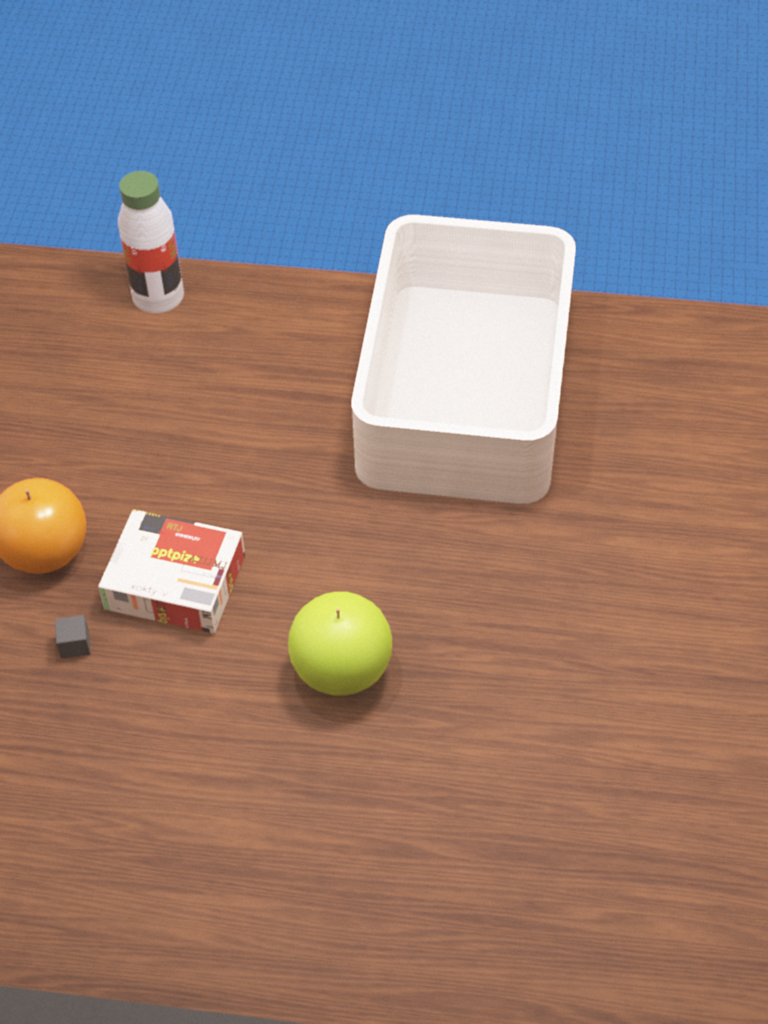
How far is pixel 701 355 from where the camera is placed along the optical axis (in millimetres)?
1377

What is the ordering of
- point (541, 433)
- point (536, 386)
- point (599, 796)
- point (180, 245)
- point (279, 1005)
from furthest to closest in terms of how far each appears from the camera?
point (180, 245), point (536, 386), point (541, 433), point (599, 796), point (279, 1005)

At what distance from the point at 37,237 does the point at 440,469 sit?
1669mm

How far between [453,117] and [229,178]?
1.317ft

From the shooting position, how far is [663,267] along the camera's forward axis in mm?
2708

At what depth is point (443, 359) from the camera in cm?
137.5

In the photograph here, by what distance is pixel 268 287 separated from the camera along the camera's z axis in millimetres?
1430

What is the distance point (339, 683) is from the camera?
1155mm

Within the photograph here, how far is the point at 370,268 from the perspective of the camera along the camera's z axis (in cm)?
271.8

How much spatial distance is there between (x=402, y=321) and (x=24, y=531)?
0.369 m

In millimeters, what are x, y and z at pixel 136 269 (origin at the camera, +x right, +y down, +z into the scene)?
(-198, -194, 1378)

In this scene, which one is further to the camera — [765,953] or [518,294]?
[518,294]

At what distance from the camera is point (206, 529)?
124.4 centimetres

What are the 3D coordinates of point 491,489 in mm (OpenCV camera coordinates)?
(80, -17, 1281)

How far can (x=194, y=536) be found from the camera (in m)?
1.240

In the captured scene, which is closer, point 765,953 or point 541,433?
point 765,953

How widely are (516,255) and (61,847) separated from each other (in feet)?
1.928
